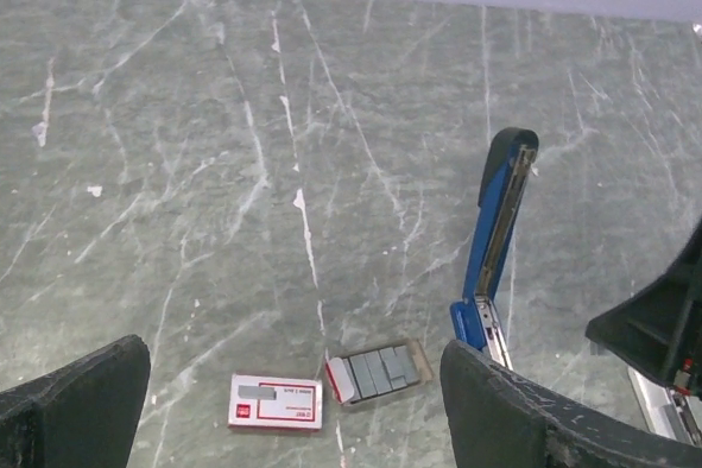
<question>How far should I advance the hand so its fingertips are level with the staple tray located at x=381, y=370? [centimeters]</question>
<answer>13.1 cm ahead.</answer>
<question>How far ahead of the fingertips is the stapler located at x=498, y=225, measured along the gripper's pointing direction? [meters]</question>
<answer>Roughly 0.214 m.</answer>
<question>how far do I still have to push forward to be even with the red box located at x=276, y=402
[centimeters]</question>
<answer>Approx. 9.4 cm.</answer>
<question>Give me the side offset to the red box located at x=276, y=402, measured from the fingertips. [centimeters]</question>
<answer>2.3 cm left, more or less.</answer>
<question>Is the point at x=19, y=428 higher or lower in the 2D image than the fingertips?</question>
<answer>In the 2D image, the point at x=19, y=428 appears lower than the fingertips.</answer>
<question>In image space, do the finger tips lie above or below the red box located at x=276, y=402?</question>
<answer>The finger tips appear above the red box located at x=276, y=402 in the picture.</answer>
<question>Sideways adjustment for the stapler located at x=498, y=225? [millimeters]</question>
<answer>About 149 mm right, I think.</answer>
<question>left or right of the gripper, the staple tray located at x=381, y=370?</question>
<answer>Right, as far as I can tell.</answer>
